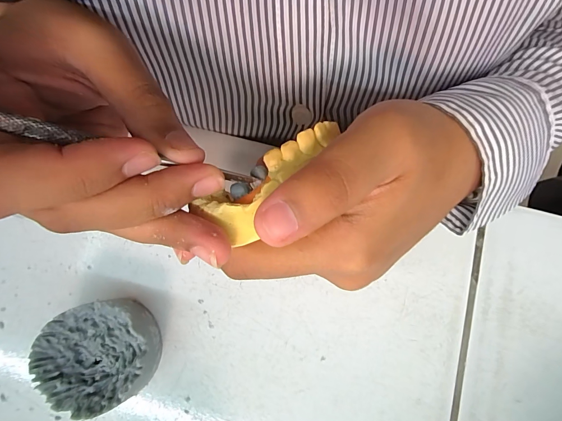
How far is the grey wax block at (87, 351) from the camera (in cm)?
15.8
